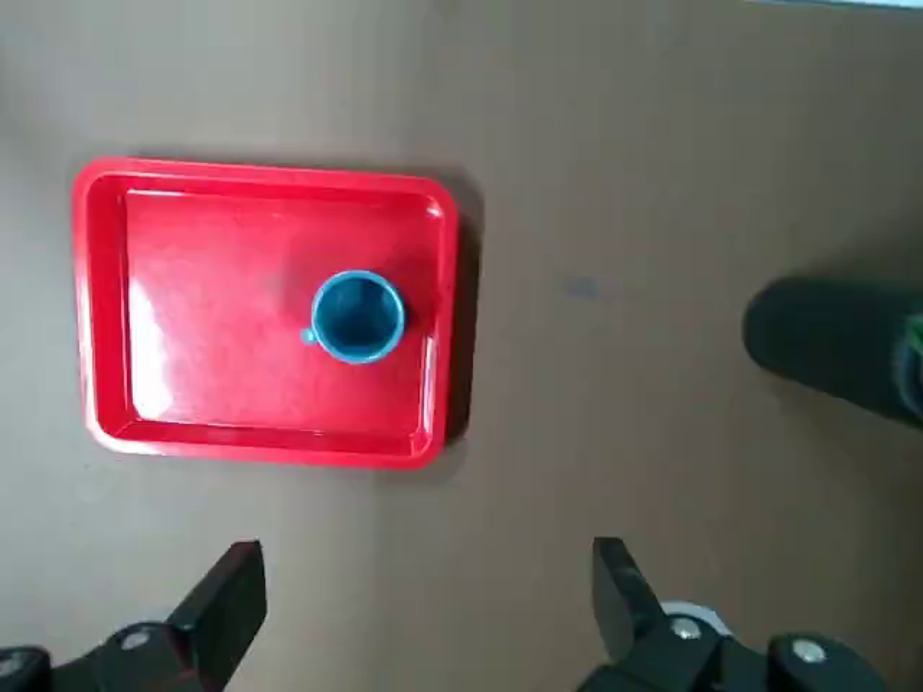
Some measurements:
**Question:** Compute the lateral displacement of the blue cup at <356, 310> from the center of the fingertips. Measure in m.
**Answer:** left: 0.092 metres

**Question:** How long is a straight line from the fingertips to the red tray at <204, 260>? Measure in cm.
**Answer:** about 44.7 centimetres

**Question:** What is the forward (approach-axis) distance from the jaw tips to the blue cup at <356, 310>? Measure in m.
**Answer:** about 0.370 metres

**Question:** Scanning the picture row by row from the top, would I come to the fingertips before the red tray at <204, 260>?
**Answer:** no

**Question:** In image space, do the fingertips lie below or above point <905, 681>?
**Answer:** above

